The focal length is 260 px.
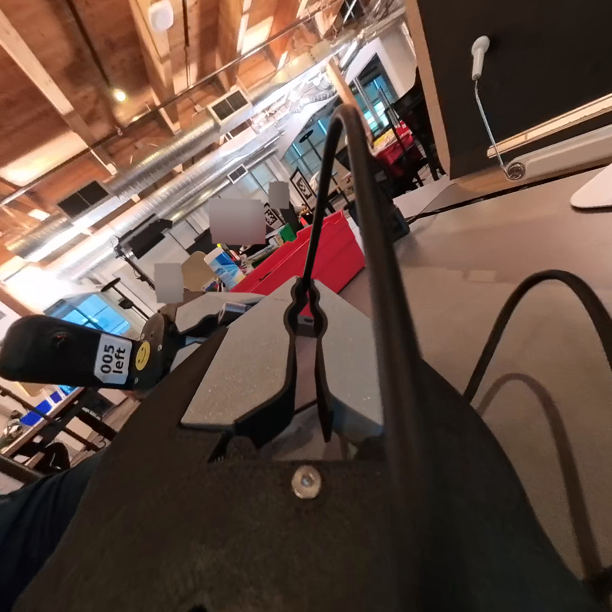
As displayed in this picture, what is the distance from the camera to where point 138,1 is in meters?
2.491

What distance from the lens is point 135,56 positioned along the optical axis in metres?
3.181

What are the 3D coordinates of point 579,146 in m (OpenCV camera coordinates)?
(0.155, -0.091, 0.146)

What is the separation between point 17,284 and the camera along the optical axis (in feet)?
14.239

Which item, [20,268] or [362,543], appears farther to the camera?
[20,268]

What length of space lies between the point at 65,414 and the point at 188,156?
4212 mm

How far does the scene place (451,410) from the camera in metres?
0.068

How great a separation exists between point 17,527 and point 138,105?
5325 mm

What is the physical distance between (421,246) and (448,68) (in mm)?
210

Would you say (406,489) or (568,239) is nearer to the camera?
(406,489)

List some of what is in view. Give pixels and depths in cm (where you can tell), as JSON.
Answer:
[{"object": "black usb-c cable", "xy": [317, 205]}, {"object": "red bin", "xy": [321, 252]}, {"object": "hub", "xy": [233, 308], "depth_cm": 16.6}]

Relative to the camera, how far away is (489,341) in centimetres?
18.7

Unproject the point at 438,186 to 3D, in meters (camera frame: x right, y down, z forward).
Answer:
(0.285, -0.257, 0.554)

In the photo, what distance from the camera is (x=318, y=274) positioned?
414 millimetres

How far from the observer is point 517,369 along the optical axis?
0.160 m

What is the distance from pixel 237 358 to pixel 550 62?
24.5 cm

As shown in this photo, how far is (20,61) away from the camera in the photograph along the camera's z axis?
6.931ft

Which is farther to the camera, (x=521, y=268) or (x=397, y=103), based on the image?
(x=397, y=103)
